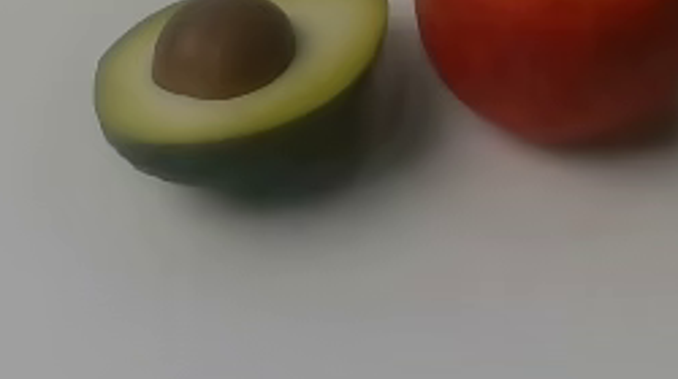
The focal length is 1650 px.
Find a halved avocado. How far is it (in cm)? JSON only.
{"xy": [240, 96], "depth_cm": 43.4}
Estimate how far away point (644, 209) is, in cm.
45.1
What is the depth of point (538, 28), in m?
0.423
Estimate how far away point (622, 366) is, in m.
0.421
